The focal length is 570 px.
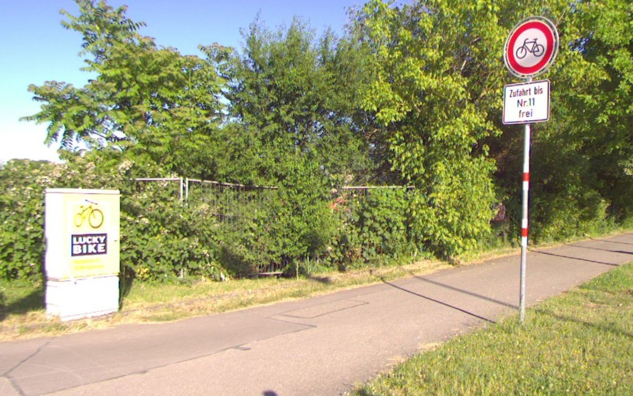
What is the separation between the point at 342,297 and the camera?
876cm

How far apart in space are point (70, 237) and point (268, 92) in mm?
5606

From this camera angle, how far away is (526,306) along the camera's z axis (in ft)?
25.8

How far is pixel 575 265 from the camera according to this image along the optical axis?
1390cm

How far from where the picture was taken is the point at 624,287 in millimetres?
10108

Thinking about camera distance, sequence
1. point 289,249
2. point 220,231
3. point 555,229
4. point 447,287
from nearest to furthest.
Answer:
point 447,287
point 220,231
point 289,249
point 555,229

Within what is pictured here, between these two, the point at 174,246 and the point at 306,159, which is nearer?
the point at 174,246

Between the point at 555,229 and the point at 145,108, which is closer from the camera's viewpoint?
the point at 145,108

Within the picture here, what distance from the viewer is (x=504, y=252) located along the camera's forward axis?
16384 millimetres

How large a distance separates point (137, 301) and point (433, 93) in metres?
7.94

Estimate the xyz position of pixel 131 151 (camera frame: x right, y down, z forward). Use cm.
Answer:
(-387, -93, 1207)

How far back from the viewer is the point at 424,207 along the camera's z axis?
13.3 m

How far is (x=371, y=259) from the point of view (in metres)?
13.7

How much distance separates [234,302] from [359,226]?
19.6 ft

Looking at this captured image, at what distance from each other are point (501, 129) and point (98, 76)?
11267mm

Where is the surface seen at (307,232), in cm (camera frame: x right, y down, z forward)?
(-20, 70, 1202)

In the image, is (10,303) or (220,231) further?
(220,231)

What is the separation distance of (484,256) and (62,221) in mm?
11472

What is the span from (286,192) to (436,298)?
4.47 m

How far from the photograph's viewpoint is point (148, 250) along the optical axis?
1000 centimetres

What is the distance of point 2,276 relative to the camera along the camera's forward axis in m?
9.92

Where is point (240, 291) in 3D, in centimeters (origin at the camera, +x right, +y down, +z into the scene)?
(-112, 133, 843)

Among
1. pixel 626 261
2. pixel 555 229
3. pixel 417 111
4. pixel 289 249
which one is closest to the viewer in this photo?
pixel 289 249
